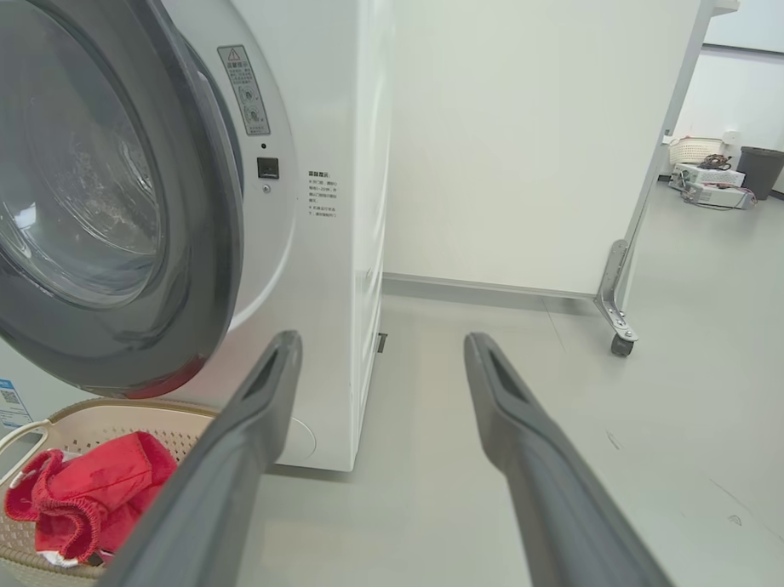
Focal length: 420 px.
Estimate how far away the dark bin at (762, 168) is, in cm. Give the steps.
Real size ≈ 25.7 cm
Edge pixels: (756, 197), (767, 149)
Size in pixels = √((767 - 756)² + (197 - 149)²) = 49 px
Distance from the camera = focal length · real size / size in pixels = 420 · 25.7 / 49 = 220.3 cm
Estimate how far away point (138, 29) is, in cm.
24.4
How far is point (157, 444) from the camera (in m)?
0.467
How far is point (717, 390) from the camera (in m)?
0.808
